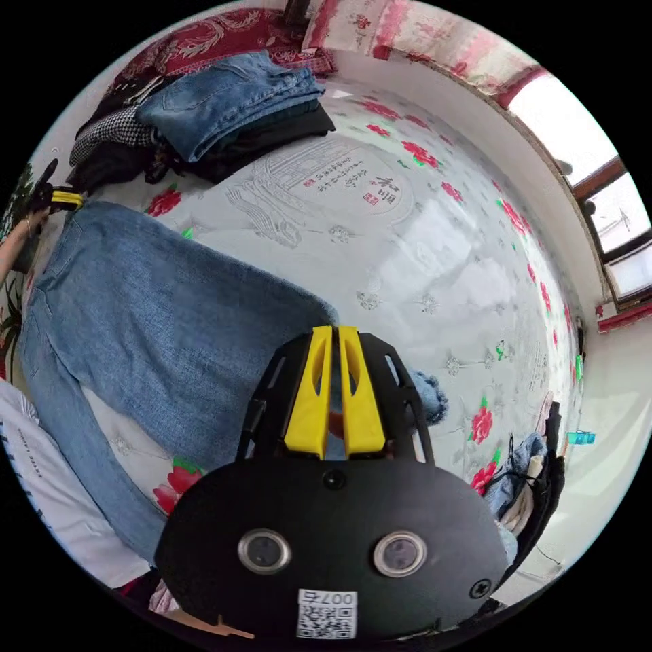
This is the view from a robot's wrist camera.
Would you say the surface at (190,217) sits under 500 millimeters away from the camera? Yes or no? yes
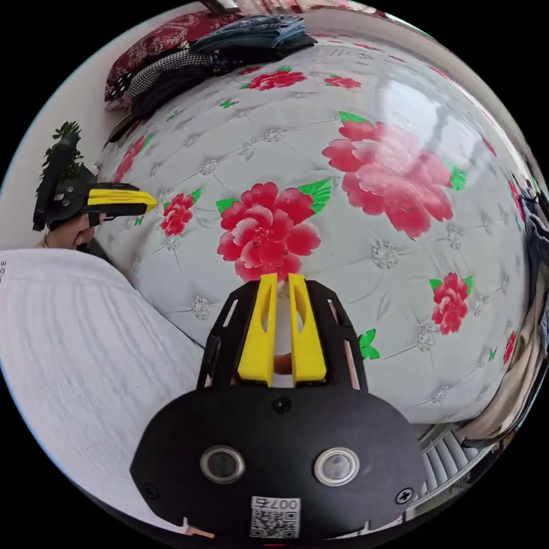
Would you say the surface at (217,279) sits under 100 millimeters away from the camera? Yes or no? no
